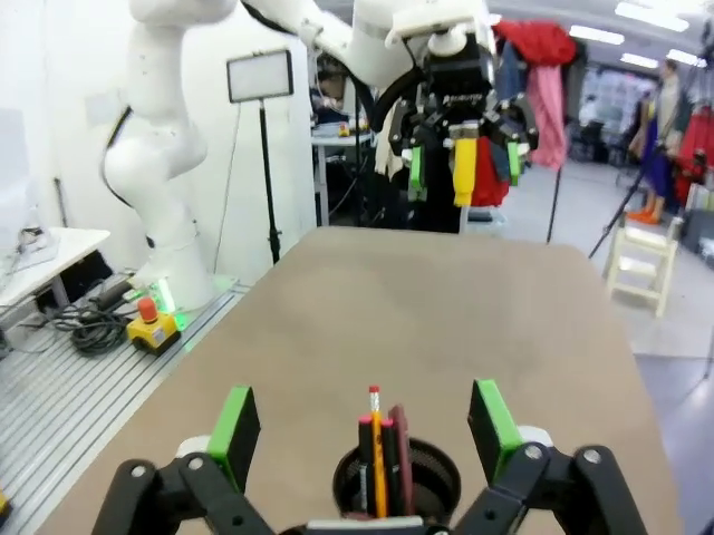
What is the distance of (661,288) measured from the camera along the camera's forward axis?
6.960ft

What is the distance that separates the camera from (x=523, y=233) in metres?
3.139

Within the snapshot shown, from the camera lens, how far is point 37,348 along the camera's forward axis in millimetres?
720

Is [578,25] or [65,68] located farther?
[578,25]

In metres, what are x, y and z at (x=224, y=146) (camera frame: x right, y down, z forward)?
(-0.601, -0.604, 1.711)

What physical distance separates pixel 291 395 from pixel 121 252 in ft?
8.334

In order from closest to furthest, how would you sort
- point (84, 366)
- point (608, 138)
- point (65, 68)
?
point (84, 366), point (65, 68), point (608, 138)

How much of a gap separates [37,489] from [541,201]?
4.430m

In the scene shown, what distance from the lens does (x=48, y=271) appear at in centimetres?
88.0

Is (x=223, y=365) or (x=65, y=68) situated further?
(x=65, y=68)

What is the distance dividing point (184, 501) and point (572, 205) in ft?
14.891

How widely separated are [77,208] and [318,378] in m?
2.825

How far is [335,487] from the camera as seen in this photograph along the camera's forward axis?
0.773 feet

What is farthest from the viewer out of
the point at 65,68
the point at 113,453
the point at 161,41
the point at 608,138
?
the point at 608,138

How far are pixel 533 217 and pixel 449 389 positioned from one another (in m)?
3.461

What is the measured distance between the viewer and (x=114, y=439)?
37.3cm

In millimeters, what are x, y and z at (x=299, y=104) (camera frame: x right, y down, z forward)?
(-271, -830, 1784)

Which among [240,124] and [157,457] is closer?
[157,457]

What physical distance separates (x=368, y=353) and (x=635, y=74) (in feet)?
21.802

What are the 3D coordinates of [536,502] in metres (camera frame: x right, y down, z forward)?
(0.048, 0.059, 0.089)

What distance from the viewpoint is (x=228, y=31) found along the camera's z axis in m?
1.452

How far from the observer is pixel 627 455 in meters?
0.324

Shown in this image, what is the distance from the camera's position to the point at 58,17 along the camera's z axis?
1.746m
